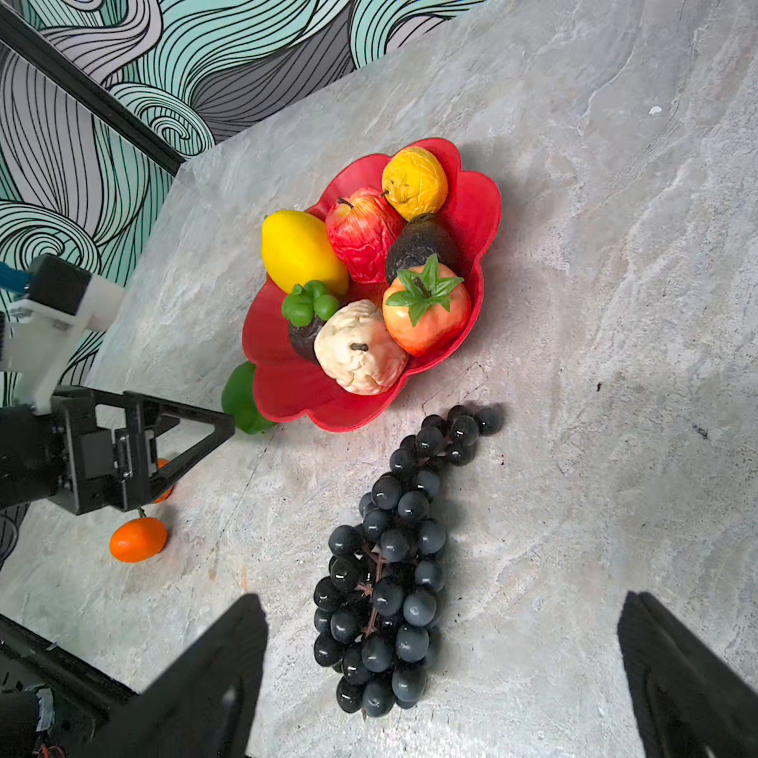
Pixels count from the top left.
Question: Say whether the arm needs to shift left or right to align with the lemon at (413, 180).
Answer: left

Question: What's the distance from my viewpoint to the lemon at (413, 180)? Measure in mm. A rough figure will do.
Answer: roughly 335 mm

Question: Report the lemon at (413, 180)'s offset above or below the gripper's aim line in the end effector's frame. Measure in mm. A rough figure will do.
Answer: up: 64 mm

